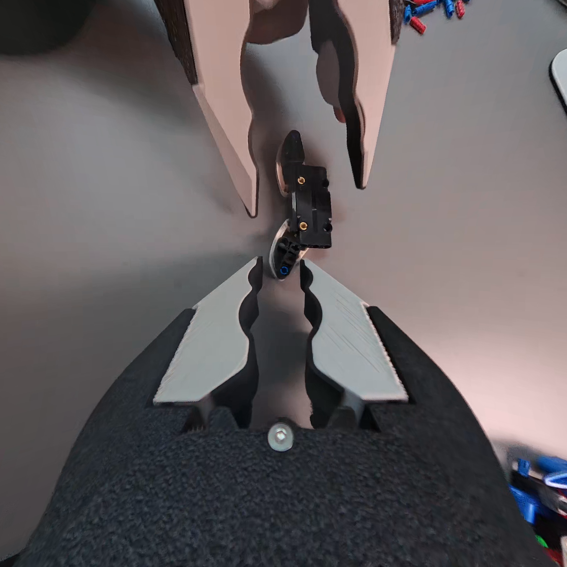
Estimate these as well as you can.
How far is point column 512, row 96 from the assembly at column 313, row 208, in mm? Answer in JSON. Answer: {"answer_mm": 214}
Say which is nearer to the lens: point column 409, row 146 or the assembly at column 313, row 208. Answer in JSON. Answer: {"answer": "assembly at column 313, row 208"}
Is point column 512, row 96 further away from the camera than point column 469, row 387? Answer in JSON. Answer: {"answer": true}
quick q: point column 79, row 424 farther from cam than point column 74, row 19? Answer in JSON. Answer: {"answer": false}
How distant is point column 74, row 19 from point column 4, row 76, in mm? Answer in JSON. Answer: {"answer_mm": 67}
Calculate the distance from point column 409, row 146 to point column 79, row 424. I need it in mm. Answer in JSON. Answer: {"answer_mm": 286}
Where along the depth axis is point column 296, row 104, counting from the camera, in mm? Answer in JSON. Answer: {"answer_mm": 184}
